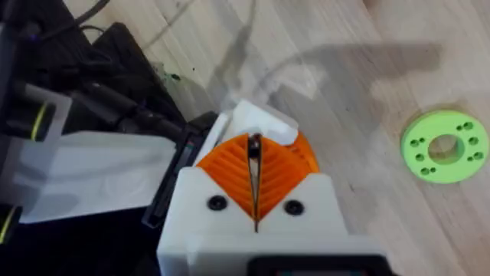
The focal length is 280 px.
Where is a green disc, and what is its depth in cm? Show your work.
Pixel: (445, 169)
Edge pixels: (444, 110), (444, 182)
Size in the image = 182 - 110 = 72 px
Physical size: about 8.9 cm
Distance from the camera = focal length * physical size / size in the image = 280 * 8.9 / 72 = 34.6 cm
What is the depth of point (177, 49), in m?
0.408
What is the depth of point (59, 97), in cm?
14.2
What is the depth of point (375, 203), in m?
0.389
